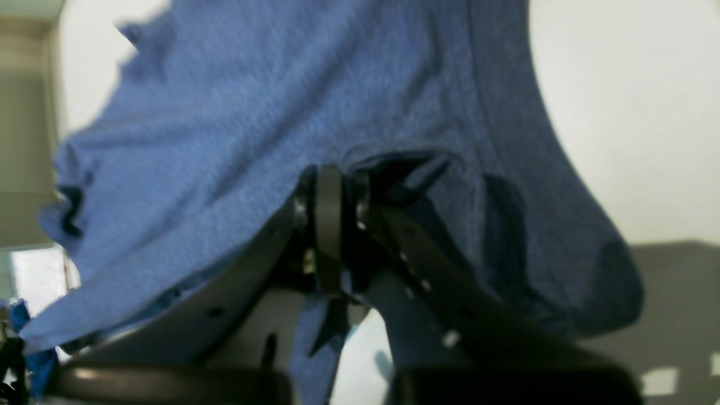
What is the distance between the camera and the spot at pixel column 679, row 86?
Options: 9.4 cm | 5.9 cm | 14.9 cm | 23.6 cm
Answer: 9.4 cm
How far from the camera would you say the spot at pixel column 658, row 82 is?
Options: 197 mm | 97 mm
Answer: 97 mm
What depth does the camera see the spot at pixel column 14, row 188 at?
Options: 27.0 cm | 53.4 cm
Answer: 53.4 cm
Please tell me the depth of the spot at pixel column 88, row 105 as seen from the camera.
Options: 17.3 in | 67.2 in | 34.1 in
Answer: 17.3 in
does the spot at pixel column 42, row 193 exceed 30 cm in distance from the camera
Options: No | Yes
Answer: Yes
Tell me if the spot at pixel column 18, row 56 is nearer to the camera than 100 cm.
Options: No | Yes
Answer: Yes
